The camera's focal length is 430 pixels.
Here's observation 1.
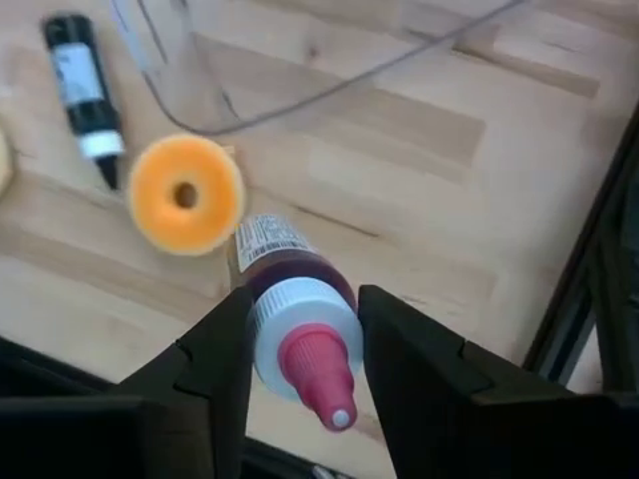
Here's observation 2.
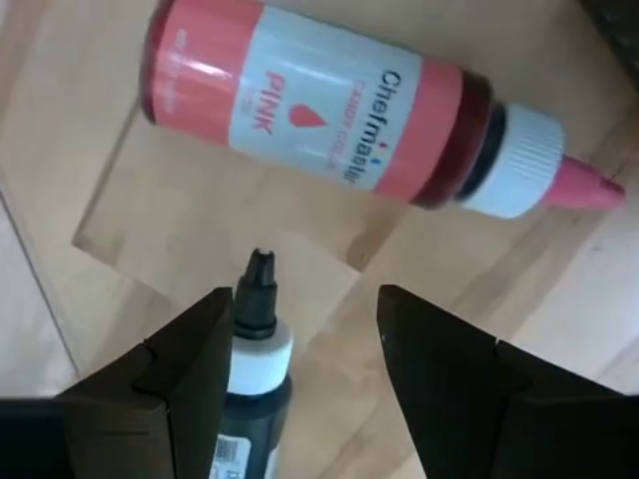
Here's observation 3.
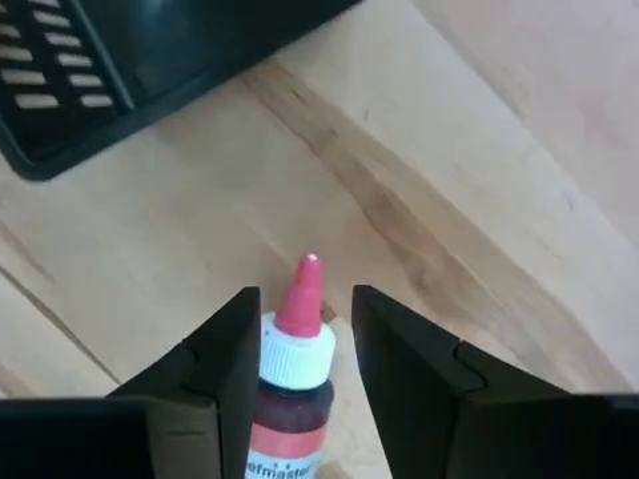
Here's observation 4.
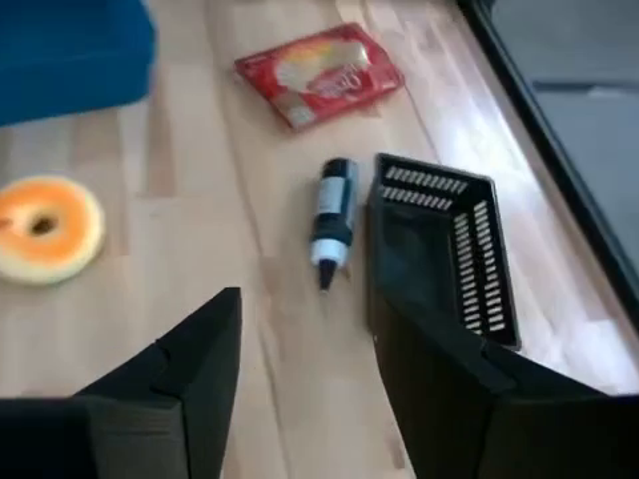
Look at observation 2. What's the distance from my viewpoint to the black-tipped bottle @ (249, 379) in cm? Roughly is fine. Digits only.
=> 12
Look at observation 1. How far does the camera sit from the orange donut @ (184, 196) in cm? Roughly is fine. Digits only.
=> 29
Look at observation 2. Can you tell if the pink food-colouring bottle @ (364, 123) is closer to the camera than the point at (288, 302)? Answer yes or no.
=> yes
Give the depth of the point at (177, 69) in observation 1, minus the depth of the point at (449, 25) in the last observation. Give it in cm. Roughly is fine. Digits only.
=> -28
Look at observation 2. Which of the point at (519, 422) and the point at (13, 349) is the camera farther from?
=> point at (13, 349)
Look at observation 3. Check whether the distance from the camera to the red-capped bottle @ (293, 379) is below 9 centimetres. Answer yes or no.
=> no
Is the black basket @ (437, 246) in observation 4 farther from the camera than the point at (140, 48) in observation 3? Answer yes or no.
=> yes
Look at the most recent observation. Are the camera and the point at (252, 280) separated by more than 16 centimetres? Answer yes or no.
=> yes
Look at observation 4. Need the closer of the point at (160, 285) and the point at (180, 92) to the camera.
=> point at (160, 285)
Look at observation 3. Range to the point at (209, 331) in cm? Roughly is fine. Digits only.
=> 8
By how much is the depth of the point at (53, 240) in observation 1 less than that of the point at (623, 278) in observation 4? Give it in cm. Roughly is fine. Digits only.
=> 13
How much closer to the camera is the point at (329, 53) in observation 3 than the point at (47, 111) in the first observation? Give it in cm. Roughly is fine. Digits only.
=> 17
